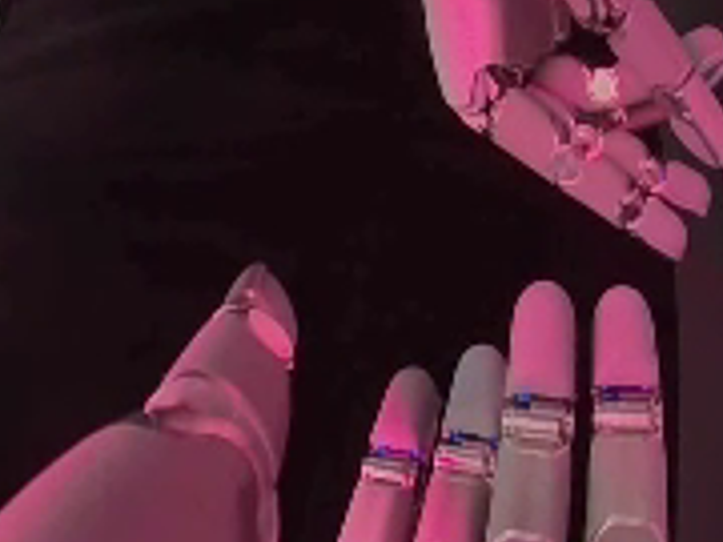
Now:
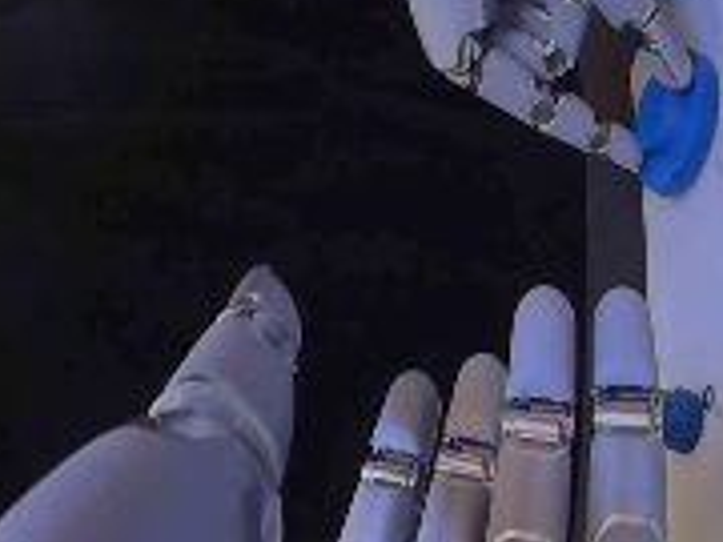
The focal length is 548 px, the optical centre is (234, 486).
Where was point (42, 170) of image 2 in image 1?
[102, 228]
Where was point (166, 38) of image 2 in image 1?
[224, 91]
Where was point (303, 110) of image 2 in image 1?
[366, 164]
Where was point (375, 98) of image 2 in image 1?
[438, 150]
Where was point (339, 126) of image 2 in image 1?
[403, 180]
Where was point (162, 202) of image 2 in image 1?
[225, 262]
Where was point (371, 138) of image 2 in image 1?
[436, 192]
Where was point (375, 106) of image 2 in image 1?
[439, 158]
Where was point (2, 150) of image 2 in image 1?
[61, 207]
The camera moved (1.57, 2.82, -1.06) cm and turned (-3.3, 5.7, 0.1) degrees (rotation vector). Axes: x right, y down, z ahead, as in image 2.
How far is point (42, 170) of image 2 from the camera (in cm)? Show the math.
Match in image 1: (102, 228)
Lens distortion: too large to triangulate
Depth by eye ~ 75.8 cm
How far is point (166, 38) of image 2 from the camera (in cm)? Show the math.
Match in image 1: (224, 91)
Lens distortion: too large to triangulate
Depth by eye ~ 76.3 cm
